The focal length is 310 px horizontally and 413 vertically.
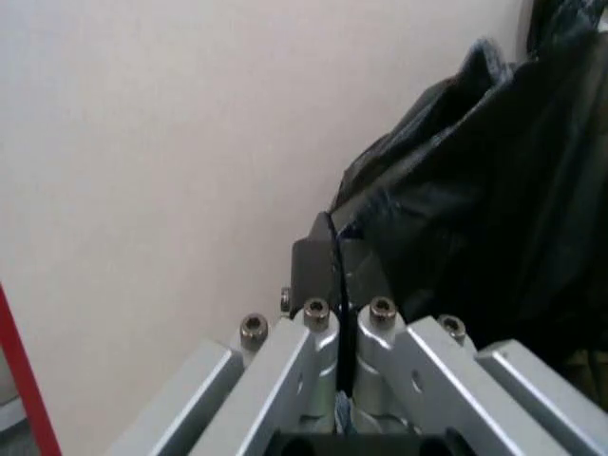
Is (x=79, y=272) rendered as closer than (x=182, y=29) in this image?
No

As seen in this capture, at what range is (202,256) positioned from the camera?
33.2 centimetres

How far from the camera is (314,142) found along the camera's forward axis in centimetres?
30.0

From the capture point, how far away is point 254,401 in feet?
0.21

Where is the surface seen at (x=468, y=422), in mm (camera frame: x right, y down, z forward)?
(34, 29, 62)

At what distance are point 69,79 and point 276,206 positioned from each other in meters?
0.20

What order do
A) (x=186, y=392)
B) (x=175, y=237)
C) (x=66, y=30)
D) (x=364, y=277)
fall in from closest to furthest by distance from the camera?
(x=186, y=392) → (x=364, y=277) → (x=66, y=30) → (x=175, y=237)

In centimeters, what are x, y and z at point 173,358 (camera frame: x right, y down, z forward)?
(-16.0, 12.0, 38.2)

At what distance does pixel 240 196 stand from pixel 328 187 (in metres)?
0.09

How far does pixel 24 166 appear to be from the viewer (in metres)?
0.28

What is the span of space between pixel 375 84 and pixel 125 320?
334 millimetres

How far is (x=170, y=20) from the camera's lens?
25.0 centimetres

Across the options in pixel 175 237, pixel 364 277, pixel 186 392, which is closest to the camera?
pixel 186 392

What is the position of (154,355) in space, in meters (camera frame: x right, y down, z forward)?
(-0.182, 0.116, 0.378)

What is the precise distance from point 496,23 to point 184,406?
0.34 metres

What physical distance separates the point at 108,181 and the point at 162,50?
10.9cm

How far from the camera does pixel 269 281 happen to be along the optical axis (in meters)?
0.35

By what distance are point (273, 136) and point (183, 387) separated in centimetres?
24.3

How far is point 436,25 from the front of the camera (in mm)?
273

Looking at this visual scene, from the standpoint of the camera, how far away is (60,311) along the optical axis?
0.34 meters

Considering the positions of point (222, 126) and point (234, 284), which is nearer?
point (222, 126)

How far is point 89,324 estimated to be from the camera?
1.148ft
